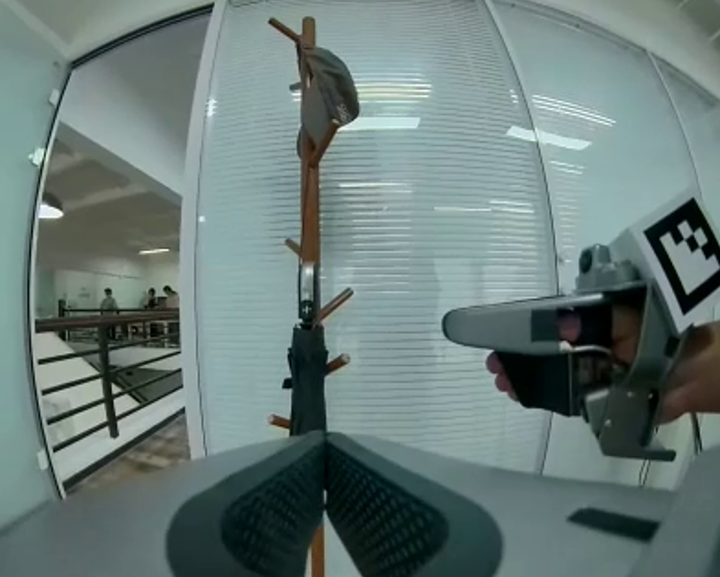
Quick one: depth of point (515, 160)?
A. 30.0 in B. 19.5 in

A. 30.0 in

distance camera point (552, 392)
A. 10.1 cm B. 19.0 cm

B. 19.0 cm

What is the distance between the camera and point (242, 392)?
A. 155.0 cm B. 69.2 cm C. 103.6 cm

B. 69.2 cm

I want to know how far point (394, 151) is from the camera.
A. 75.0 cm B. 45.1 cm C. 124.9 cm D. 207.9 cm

A. 75.0 cm

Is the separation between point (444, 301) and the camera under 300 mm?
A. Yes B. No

B. No

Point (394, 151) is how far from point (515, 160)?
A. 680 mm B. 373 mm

B. 373 mm

